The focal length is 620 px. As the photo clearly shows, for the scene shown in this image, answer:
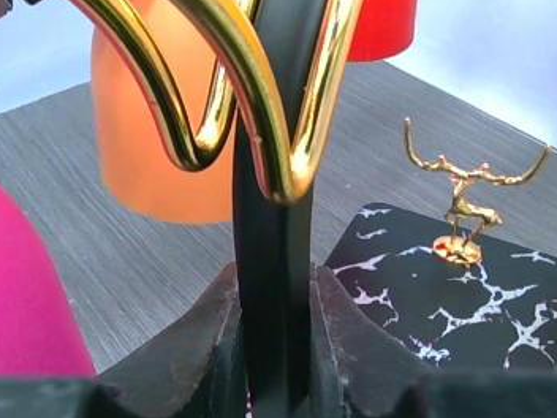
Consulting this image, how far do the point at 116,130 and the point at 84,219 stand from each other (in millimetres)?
224

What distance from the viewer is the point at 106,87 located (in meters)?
0.232

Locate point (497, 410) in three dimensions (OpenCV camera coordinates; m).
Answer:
(0.012, 0.011, 0.033)

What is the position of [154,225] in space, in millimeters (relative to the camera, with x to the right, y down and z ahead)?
(-87, 12, 437)

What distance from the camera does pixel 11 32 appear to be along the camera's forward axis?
0.578 meters

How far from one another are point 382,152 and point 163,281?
205 mm

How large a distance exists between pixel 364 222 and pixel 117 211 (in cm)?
17.7

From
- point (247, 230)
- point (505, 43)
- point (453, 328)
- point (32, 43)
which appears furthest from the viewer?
point (32, 43)

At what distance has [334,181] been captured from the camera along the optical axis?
1.535ft

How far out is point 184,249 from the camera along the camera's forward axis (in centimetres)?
41.9

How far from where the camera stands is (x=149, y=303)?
0.384 m

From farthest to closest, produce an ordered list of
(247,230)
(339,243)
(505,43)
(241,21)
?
1. (505,43)
2. (339,243)
3. (247,230)
4. (241,21)

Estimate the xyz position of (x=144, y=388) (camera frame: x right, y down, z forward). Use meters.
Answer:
(-0.016, 0.022, 0.075)

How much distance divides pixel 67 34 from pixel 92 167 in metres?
0.195

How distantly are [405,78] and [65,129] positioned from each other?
0.311 metres

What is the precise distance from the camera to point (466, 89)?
56.3 cm

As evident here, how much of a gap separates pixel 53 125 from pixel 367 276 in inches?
12.46

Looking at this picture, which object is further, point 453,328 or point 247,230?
point 453,328

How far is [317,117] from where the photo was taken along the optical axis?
0.298 ft

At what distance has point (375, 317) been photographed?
346 millimetres

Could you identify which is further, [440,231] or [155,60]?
[440,231]

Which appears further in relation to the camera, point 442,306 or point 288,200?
point 442,306

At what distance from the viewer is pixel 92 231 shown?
433mm
